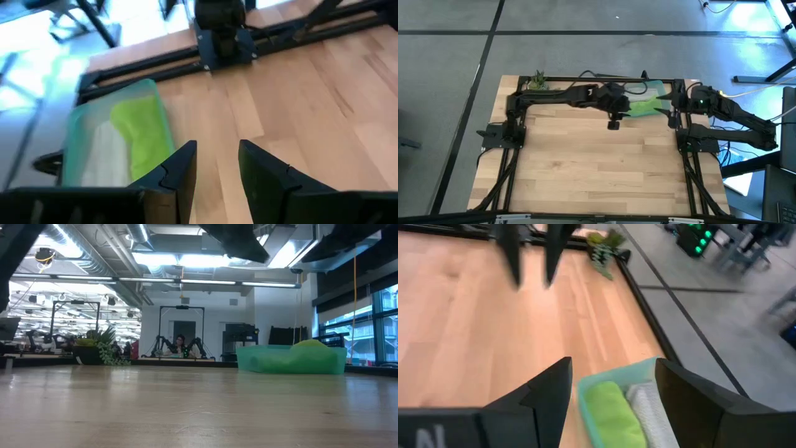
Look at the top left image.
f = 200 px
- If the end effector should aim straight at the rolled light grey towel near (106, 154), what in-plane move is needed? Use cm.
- You point straight at the rolled light grey towel near (106, 154) after moving 18.2cm left and 13.8cm down.
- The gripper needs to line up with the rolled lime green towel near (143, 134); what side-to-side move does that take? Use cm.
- Measured left/right from the fingertips, the rolled lime green towel near (143, 134) sits 10.6cm left.
